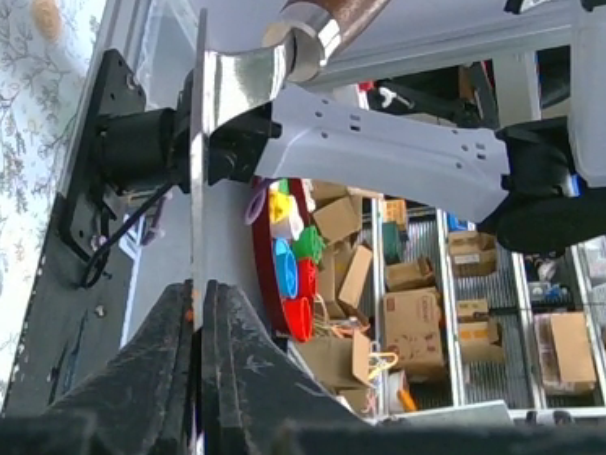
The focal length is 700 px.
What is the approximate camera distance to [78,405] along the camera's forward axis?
77 mm

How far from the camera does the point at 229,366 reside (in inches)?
3.72

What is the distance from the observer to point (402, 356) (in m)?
4.00

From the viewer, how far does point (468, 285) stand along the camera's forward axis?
4220mm

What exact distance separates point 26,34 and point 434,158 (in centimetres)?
32.1

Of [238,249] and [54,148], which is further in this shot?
[238,249]

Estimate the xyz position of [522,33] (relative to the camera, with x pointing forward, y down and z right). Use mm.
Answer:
(842, -226, 252)

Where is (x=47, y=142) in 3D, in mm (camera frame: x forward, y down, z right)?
(503, -64, -191)

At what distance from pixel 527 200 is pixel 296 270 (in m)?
0.47

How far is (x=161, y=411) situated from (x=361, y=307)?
13.534 ft

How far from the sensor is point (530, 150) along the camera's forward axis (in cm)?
57.4

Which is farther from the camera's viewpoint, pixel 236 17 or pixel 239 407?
pixel 236 17

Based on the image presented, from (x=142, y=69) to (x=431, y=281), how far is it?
378.5 cm

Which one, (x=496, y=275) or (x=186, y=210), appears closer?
(x=186, y=210)

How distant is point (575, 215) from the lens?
55.5 cm

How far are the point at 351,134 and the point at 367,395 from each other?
116.81 inches

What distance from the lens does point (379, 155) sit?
21.23 inches

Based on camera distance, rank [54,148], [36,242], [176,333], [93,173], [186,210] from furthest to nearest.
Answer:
[186,210] > [93,173] > [54,148] > [36,242] > [176,333]

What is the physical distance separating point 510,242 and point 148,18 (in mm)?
414

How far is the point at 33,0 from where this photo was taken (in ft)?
1.66

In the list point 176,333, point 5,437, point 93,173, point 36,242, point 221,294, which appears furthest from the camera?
point 93,173

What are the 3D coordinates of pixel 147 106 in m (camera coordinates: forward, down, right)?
(0.667, -0.118, -0.153)

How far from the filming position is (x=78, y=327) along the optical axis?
51.3 centimetres
